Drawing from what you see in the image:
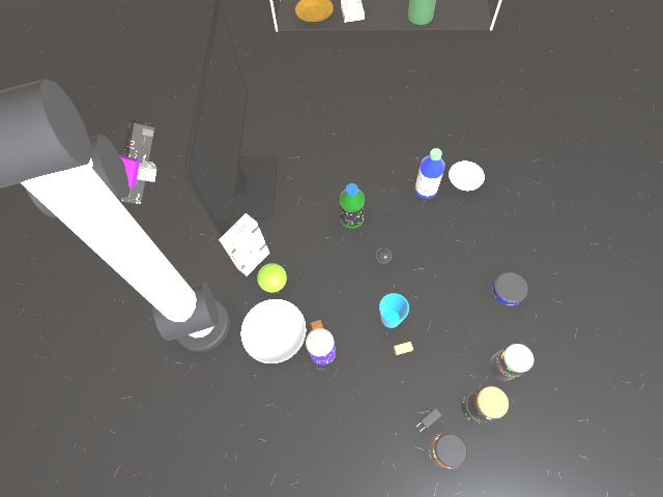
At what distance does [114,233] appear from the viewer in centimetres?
70.1

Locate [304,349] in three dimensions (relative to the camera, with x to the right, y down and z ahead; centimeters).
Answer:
(-7.1, 26.1, 113.3)

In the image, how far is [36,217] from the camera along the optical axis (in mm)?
1337

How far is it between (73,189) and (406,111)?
1099mm

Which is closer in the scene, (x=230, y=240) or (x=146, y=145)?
(x=146, y=145)

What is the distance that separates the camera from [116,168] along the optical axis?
74.6 cm

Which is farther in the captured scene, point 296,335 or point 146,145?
point 296,335

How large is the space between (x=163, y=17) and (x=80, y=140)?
137.5cm

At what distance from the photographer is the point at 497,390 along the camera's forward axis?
92.9 cm

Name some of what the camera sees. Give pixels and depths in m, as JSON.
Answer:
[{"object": "cup", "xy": [393, 310], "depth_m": 1.159}, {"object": "box", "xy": [244, 244], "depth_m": 1.105}, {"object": "bowl", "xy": [272, 330], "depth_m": 1.153}]

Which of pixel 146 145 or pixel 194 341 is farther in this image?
pixel 194 341

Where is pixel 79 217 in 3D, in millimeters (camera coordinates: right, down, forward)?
(-370, -45, 643)

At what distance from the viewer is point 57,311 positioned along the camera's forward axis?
47.57 inches

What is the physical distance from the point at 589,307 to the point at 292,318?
0.779 m

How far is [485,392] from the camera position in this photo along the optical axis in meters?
0.929

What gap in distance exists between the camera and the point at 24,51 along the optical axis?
1.647m

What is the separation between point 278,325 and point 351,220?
1.156 ft

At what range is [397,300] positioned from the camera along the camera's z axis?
110.4 cm
